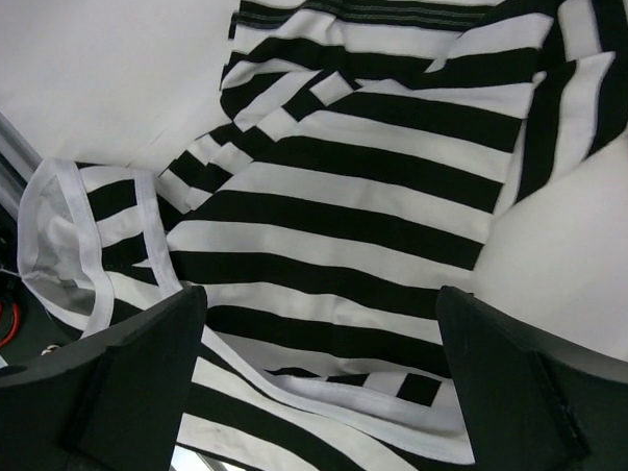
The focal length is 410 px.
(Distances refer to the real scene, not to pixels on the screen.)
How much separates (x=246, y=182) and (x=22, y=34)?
0.234m

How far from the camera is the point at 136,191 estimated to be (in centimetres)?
26.9

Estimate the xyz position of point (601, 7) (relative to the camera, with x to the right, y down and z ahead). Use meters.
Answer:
(0.180, -0.143, 0.251)

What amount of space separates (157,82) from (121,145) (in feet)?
0.175

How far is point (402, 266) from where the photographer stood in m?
0.250

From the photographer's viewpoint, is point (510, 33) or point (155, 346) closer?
point (155, 346)

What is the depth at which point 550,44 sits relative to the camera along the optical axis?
0.826 ft

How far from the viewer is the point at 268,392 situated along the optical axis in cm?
23.7

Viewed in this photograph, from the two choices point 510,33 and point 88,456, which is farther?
point 510,33

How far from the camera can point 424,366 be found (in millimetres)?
255

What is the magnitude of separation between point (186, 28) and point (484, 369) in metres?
0.305

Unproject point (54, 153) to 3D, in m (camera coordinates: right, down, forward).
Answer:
(-0.197, -0.062, 0.313)

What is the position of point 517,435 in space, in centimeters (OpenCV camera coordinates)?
(4.5, 4.4, 8.7)

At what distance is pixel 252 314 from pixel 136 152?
0.488 feet

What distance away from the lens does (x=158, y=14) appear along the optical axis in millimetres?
306

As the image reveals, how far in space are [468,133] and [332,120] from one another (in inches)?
3.17

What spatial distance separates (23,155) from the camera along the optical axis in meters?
0.321

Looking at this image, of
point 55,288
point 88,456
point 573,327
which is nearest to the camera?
point 88,456

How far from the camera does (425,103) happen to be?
0.786ft

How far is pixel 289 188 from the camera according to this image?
0.254 meters

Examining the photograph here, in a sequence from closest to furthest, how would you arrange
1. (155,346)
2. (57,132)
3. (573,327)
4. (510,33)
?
1. (155,346)
2. (510,33)
3. (573,327)
4. (57,132)

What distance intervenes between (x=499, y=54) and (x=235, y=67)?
0.167 metres

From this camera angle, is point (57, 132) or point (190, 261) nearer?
point (190, 261)
